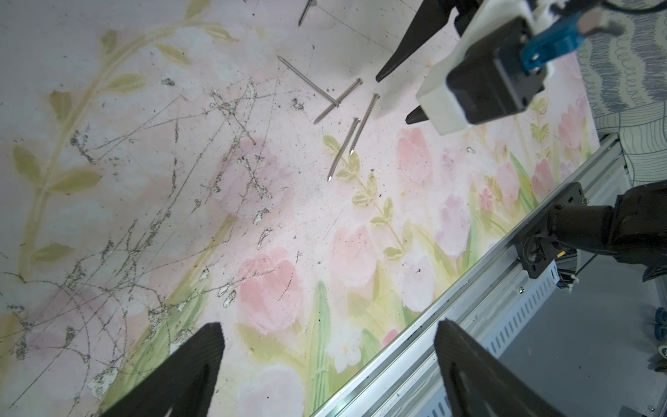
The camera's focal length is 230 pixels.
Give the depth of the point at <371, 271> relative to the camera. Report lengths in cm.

About 26.3 cm.

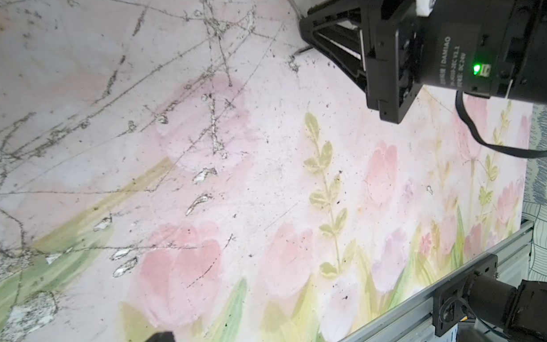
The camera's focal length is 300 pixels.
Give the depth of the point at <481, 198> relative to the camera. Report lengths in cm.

About 45.4 cm.

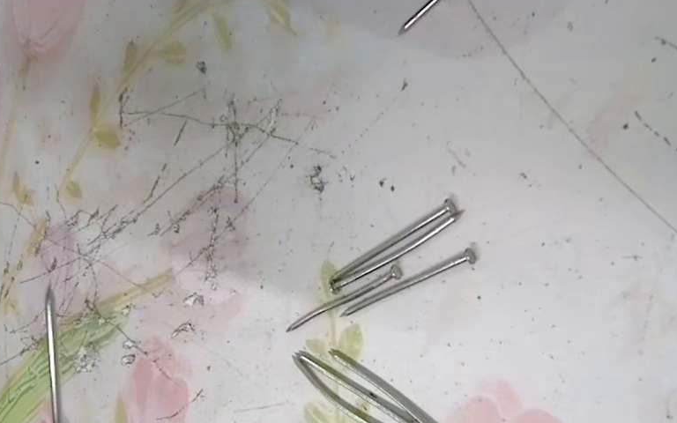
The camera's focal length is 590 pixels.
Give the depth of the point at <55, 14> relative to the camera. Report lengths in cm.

About 46.3 cm.

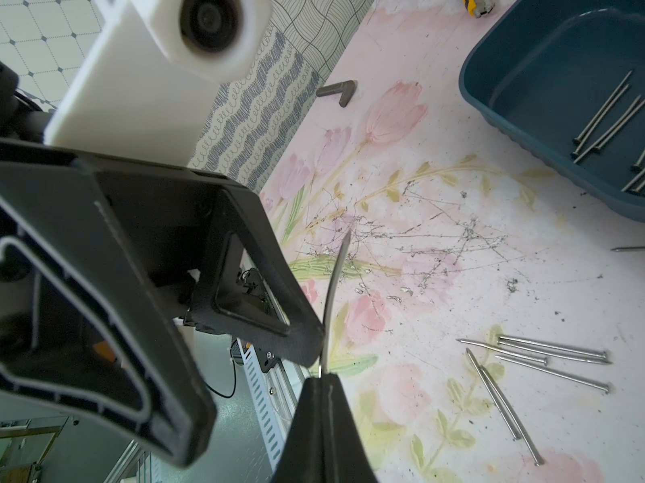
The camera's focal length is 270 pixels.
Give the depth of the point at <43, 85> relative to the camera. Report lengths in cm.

About 44.2 cm.

